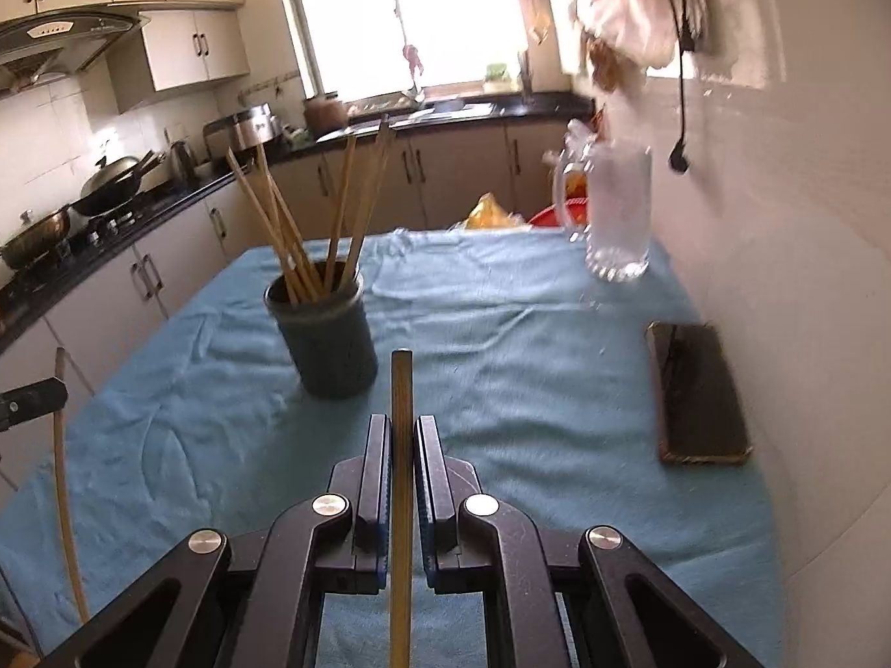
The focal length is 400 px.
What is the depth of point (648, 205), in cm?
37.5
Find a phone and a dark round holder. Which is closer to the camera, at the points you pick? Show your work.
Phone: pixel (697, 400), depth ~ 24.6 cm
Dark round holder: pixel (329, 341), depth ~ 31.7 cm
Depths: 24.6 < 31.7
Answer: phone
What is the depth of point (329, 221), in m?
1.71
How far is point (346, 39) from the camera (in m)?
1.75
